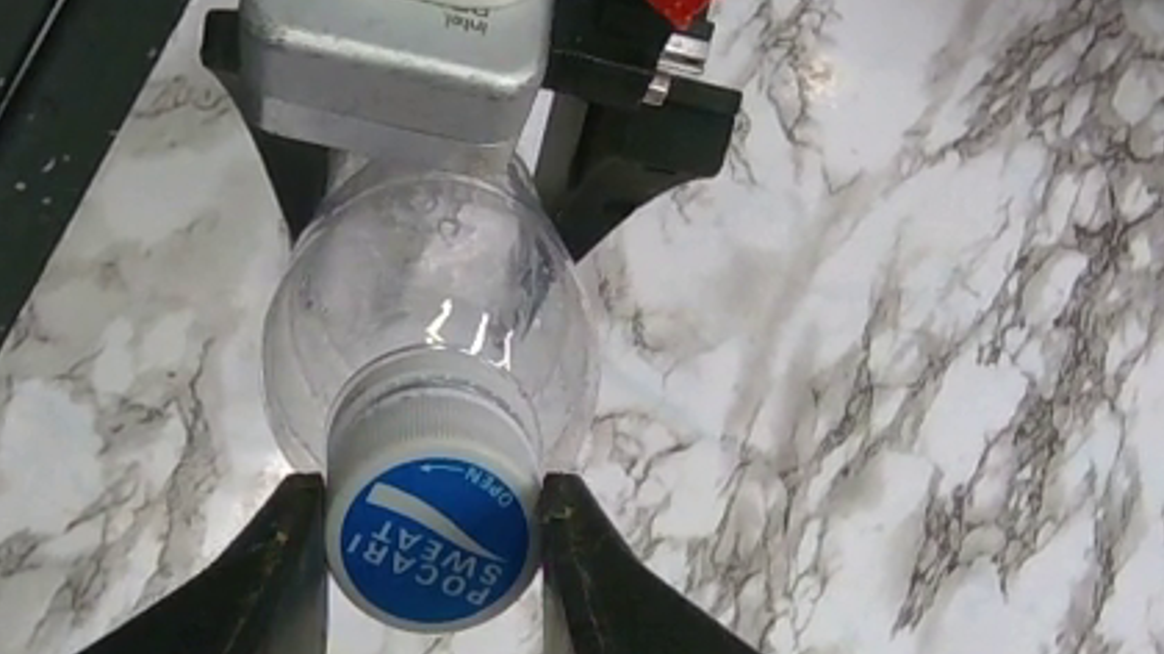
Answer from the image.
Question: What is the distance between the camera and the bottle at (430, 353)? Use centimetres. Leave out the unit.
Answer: 15.6

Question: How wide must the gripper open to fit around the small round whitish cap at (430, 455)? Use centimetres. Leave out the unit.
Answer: 2.5

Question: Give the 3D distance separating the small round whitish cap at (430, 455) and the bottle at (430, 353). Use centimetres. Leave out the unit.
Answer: 2.9

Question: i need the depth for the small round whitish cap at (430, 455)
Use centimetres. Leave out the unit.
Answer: 13.0

